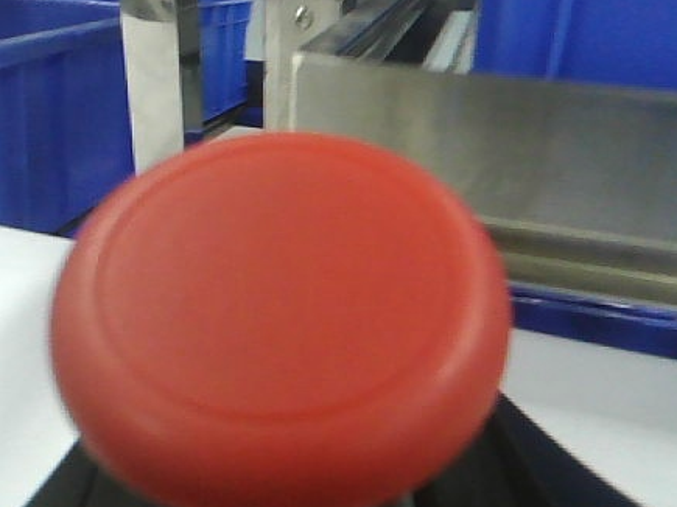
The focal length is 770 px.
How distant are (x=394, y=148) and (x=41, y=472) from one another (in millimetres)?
230

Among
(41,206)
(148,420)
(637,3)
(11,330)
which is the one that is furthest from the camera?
(41,206)

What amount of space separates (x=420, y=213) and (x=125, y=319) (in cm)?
3.2

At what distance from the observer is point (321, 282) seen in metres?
0.08

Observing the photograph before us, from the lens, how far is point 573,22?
1.121 feet

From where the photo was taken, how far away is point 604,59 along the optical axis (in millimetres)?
342

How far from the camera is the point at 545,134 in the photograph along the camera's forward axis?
346 mm

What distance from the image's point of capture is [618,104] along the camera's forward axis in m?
0.34

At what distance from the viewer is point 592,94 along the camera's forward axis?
0.34 metres

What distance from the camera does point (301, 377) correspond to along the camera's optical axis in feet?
0.23

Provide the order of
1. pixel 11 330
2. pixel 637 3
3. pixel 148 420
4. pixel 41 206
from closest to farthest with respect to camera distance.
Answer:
pixel 148 420
pixel 637 3
pixel 11 330
pixel 41 206

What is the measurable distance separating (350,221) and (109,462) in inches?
1.29

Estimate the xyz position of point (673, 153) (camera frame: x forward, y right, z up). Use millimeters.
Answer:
(337, 142, 43)

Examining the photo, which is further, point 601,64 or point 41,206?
point 41,206

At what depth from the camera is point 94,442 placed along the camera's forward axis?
0.222 feet

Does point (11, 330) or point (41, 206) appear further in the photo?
point (41, 206)

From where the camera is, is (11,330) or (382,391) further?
(11,330)

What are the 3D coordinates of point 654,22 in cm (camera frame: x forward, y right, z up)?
(33.0, 13.2, 9.7)

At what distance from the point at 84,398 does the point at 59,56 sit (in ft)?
1.75

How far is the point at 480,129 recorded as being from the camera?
35.3 cm

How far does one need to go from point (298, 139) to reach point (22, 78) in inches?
19.95

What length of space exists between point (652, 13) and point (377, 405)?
312mm

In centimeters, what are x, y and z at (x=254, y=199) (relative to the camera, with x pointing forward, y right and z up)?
(8.1, -0.9, 0.6)
